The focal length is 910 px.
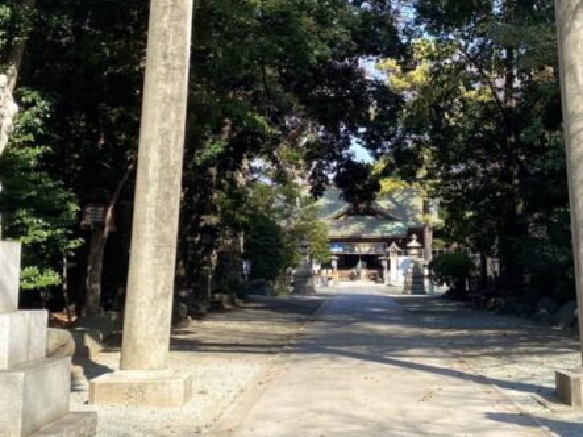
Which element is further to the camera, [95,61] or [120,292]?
[120,292]

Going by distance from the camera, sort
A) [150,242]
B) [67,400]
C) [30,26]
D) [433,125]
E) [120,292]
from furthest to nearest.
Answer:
1. [433,125]
2. [120,292]
3. [30,26]
4. [150,242]
5. [67,400]

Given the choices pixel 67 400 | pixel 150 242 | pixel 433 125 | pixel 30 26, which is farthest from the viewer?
pixel 433 125

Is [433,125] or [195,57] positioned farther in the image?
[433,125]

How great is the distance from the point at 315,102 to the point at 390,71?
567cm

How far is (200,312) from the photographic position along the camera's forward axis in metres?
22.1

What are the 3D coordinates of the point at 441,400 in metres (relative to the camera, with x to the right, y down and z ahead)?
(1.47, 1.76, 9.01)

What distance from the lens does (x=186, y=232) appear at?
824 inches

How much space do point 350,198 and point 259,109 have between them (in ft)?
25.5

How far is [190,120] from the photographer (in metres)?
15.6

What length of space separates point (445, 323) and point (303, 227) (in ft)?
70.3

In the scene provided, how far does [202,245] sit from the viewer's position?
2359 centimetres

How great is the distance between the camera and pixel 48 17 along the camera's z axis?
1181 centimetres

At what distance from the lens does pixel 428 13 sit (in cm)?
1958

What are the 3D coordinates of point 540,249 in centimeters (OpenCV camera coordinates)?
(514, 64, 1856)

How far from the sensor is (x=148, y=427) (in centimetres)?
794

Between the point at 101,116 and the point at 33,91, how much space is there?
3.71 meters

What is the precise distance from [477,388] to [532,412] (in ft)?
5.04

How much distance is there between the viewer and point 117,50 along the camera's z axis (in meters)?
13.8

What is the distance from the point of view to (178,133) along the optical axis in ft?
28.9

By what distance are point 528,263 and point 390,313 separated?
19.9 ft

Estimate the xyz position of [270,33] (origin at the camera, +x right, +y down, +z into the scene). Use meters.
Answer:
(-0.32, -2.75, 13.37)
